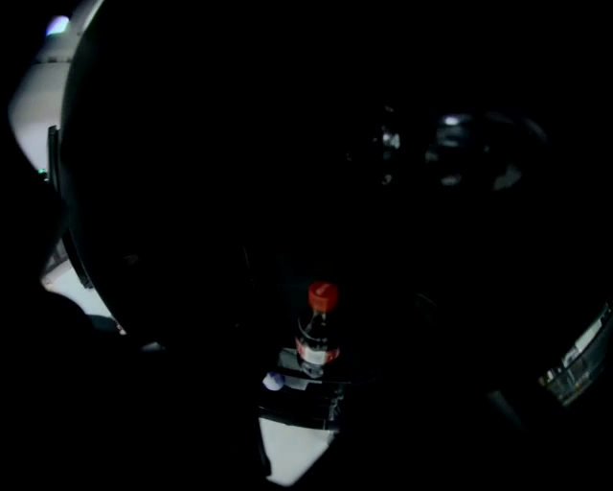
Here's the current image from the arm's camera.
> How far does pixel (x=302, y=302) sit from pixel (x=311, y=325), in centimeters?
The estimated distance from pixel (x=302, y=302) to pixel (x=311, y=325) is 27.3 centimeters.
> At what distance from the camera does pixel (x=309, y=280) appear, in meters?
Relative to the camera, pixel (x=309, y=280) sits at a depth of 0.364 meters.
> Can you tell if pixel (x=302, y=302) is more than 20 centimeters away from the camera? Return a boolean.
True
